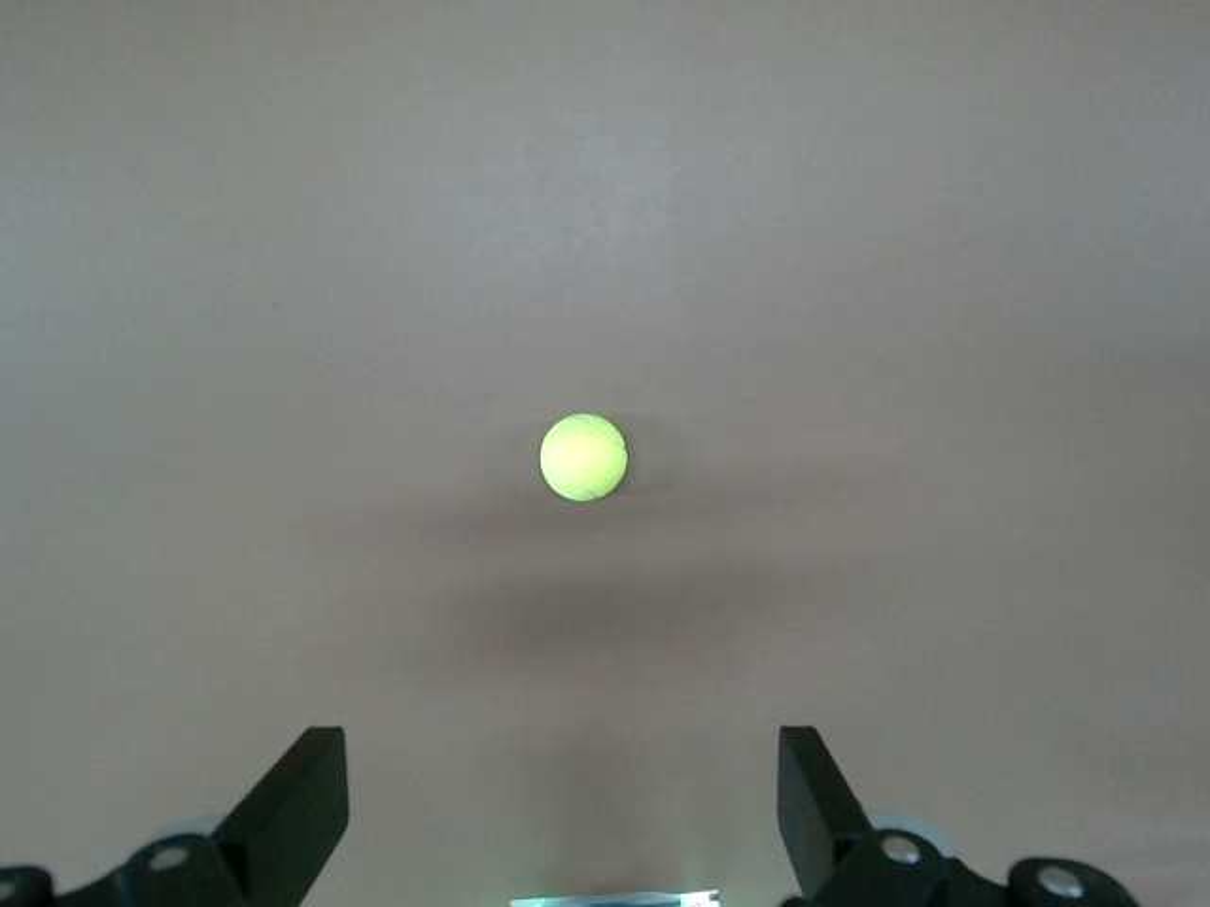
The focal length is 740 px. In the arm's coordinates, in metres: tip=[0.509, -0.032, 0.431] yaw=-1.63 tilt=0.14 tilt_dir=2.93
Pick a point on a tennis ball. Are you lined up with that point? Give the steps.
Tennis ball: at (581, 458)
Spot straight below the gripper: (607, 427)
Offset right in the image ≈ -0.019 m
Offset up in the image ≈ -0.019 m
Image right, in the arm's axes = (cos(yaw), sin(yaw)) = (cos(-1.63), sin(-1.63)) = (-0.059, -0.998)
Image up, in the arm's axes = (-sin(yaw), cos(yaw)) = (0.998, -0.059)
Move = offset right × image right + offset up × image up = -0.019 × (-0.059, -0.998) + (-0.019) × (0.998, -0.059) = (-0.018, 0.020) m
New position = tip + move = (0.509, -0.032) + (-0.018, 0.020) = (0.491, -0.012) m
Distance to move = √((-0.018)² + 0.020²) = 0.027 m
Lined up (within 0.02 m)? 0.027 ≥ 0.02, so no
